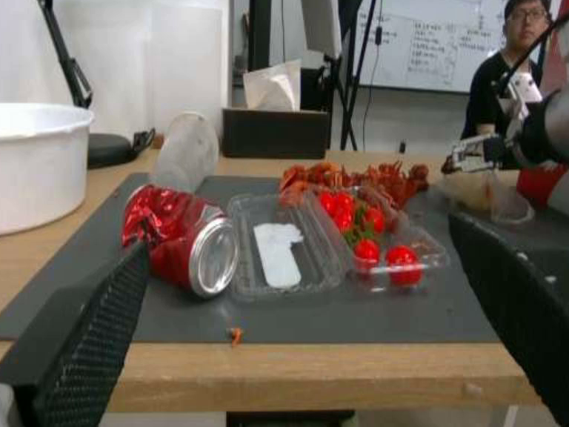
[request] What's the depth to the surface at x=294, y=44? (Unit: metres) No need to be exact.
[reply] about 2.70 metres
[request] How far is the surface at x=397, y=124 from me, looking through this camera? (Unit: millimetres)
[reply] about 2973 millimetres
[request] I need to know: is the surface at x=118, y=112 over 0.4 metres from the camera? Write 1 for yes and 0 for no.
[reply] 1
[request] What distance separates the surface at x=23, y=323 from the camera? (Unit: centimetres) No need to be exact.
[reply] about 27 centimetres
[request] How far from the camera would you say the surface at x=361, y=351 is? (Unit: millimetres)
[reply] about 281 millimetres
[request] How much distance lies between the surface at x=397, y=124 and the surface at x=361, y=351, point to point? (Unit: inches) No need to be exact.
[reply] about 114 inches
